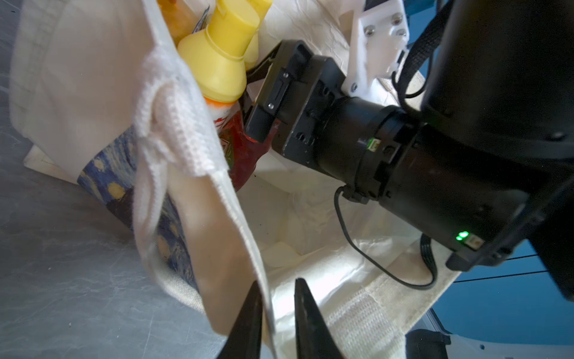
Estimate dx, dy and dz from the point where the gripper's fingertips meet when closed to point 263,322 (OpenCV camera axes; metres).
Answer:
(-0.006, -0.004, -0.028)

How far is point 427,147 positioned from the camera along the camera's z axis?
103mm

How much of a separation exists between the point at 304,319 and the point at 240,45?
15.1 cm

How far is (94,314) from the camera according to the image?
0.194 m

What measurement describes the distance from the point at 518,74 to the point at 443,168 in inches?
1.68

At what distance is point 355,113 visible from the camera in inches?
5.18

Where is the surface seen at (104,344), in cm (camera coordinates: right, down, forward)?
(-16.7, 14.9, 19.0)

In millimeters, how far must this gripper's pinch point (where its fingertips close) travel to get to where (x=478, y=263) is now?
102

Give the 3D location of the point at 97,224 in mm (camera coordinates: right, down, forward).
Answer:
(-204, 50, 222)

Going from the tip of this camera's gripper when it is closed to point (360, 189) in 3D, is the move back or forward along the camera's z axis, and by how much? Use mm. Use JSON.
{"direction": "forward", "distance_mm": 38}

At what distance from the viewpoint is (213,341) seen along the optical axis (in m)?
0.243

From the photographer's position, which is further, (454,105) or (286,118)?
(286,118)

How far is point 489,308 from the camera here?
50.2cm

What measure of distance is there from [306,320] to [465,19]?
11.7cm

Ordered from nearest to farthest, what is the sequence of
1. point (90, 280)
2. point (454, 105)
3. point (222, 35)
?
1. point (454, 105)
2. point (222, 35)
3. point (90, 280)

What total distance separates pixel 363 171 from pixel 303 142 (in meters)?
0.043

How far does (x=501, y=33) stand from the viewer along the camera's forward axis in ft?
0.217

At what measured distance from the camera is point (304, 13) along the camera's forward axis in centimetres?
20.1

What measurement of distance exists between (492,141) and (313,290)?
0.133 metres

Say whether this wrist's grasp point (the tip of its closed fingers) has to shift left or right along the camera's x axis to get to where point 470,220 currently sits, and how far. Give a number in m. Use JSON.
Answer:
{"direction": "right", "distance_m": 0.089}

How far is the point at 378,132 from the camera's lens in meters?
0.121

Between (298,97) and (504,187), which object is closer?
(504,187)

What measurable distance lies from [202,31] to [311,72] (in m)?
0.079

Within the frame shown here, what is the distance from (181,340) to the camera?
0.739 ft

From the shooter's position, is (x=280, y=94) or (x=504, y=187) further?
(x=280, y=94)

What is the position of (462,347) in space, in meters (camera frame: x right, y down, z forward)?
(0.265, 0.234, 0.293)

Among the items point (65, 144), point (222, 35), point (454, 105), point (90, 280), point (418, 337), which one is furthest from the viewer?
point (418, 337)
